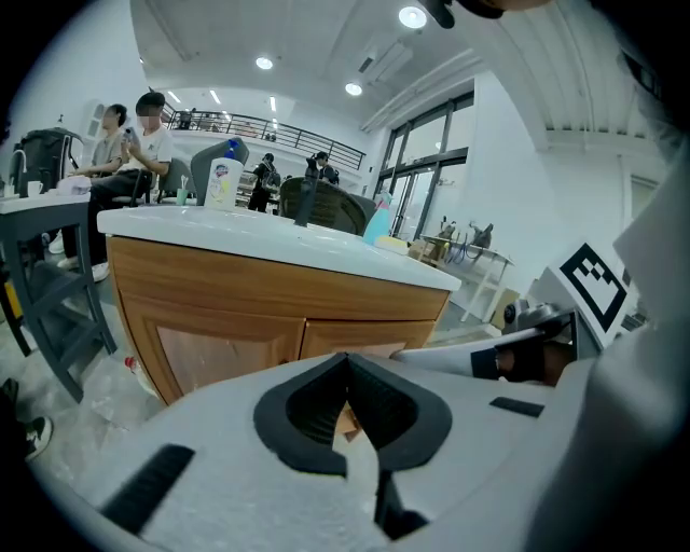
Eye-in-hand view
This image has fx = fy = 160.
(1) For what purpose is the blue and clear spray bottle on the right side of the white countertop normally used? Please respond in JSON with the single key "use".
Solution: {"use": "spraying liquid, such as a cleaning product, onto surfaces"}
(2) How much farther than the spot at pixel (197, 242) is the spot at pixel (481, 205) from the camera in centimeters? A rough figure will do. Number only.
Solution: 172
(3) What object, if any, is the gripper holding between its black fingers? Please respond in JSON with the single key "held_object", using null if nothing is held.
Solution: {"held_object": null}
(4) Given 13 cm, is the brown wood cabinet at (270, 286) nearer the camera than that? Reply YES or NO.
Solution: NO
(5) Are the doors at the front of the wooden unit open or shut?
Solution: They are shut.
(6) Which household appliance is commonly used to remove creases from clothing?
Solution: An iron.
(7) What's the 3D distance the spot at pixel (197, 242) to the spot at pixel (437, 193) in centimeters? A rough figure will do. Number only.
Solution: 392
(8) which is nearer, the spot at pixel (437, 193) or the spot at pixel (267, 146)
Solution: spot at pixel (437, 193)
